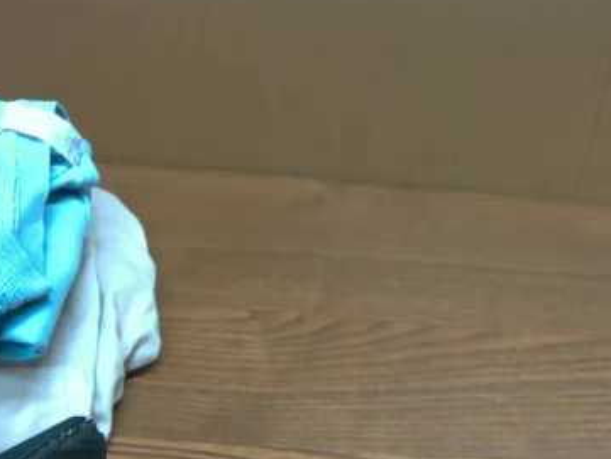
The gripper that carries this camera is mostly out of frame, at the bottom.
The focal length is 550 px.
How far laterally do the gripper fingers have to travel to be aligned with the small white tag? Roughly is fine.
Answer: Left 8 inches.
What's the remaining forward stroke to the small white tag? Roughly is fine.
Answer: Approx. 10 inches.
